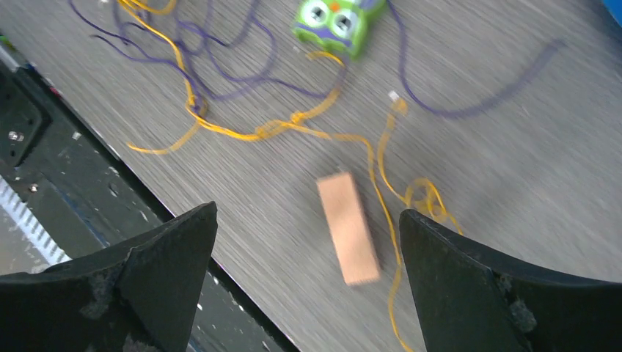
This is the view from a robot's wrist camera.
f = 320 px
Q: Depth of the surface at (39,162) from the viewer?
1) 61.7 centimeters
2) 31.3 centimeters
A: 2
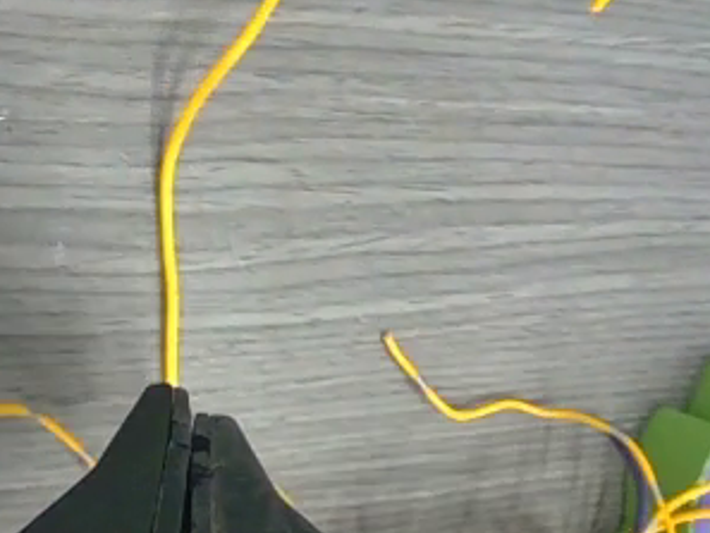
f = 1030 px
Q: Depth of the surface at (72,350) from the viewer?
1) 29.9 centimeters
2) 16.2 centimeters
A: 2
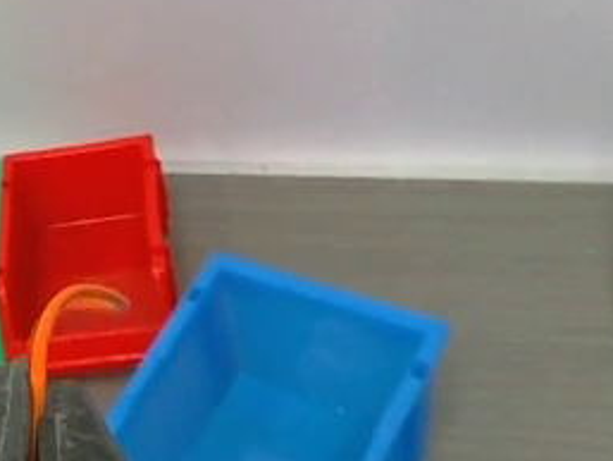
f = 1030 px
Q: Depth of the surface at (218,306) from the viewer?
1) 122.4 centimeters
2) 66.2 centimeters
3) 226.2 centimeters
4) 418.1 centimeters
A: 2
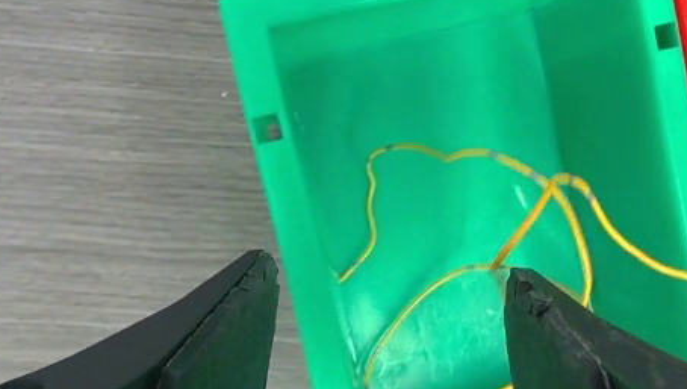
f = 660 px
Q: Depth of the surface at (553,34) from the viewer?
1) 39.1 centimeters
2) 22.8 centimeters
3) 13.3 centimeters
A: 2
